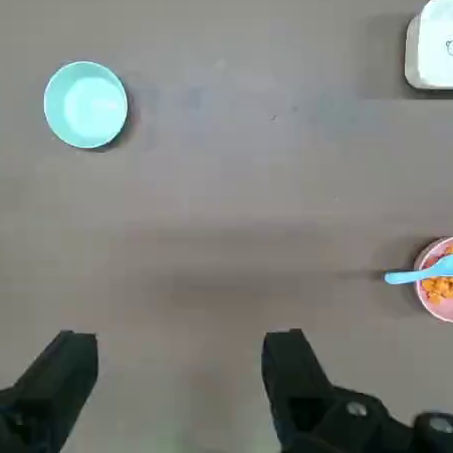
If this photo were rotated a quarter turn anticlockwise, which part would the green bowl located at (85, 96) end up in, bottom or top?
[1] top
[2] bottom
[2]
If this photo were flipped horizontally, which side would the green bowl located at (85, 96) be on, left or right?
[1] right
[2] left
[1]
